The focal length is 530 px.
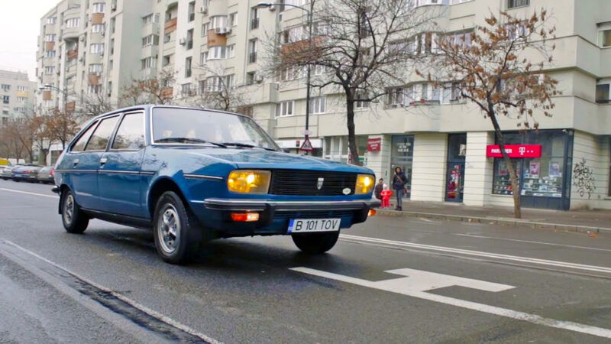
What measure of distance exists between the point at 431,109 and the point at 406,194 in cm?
525

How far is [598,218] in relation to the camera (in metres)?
19.8

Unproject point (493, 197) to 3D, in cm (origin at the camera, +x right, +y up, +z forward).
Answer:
(916, -125, 2603)

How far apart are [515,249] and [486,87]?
10.0 meters

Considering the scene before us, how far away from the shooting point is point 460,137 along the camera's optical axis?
27516 millimetres

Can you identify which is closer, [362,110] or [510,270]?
[510,270]

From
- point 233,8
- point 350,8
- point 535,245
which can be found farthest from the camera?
point 233,8

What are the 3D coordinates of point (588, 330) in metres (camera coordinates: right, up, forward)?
(1.95, -1.09, 3.69)

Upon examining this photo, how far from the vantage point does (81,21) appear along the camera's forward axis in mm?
71938

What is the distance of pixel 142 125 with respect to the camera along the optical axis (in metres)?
6.29

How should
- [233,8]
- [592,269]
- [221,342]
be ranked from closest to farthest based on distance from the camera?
1. [221,342]
2. [592,269]
3. [233,8]

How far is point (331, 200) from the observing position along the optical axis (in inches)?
218

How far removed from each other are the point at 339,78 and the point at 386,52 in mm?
3236

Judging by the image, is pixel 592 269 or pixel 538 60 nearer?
pixel 592 269

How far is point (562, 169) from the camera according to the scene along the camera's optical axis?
23.6 meters

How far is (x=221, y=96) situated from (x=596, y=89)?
19438 millimetres

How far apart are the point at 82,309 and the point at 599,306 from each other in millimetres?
4095

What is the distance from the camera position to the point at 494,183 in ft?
85.6

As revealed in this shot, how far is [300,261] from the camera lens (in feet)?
20.2

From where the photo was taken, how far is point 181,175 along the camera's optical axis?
527 centimetres

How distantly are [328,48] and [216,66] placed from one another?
82.4 feet

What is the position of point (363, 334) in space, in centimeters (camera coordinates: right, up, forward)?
(38, -107, 352)

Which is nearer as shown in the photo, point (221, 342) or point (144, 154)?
point (221, 342)
